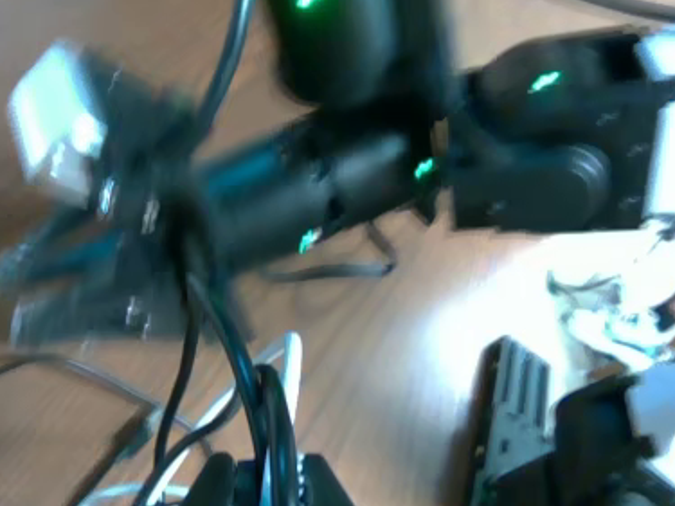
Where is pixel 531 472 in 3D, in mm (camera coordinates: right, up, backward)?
(137, -156, -424)

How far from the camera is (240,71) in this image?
71.4cm

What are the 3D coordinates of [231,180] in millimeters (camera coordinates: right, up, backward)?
(-44, 30, -240)

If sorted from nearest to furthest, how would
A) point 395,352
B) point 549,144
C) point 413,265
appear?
point 549,144 < point 395,352 < point 413,265

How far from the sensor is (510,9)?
0.809m

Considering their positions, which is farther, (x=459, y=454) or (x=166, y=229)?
(x=459, y=454)

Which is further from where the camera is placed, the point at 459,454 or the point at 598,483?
the point at 459,454

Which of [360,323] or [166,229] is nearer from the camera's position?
[166,229]

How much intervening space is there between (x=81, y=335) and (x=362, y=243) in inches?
15.64

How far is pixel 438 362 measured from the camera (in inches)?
22.50

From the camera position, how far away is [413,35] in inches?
8.56

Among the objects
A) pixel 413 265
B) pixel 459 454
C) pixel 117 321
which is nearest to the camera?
pixel 117 321

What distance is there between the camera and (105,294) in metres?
0.221

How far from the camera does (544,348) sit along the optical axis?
0.682 m

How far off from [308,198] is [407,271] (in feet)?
1.328

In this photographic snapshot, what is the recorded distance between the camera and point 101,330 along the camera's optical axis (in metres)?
0.259

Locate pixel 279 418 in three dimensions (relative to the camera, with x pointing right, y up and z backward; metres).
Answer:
(-0.009, -0.026, -0.092)

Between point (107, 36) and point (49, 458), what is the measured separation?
468mm

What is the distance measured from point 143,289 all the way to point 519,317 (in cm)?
55.2

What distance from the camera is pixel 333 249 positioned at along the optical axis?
0.595 metres

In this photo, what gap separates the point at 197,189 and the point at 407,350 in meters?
0.370

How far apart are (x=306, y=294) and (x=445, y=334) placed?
6.29 inches

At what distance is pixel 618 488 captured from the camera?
1.165 ft
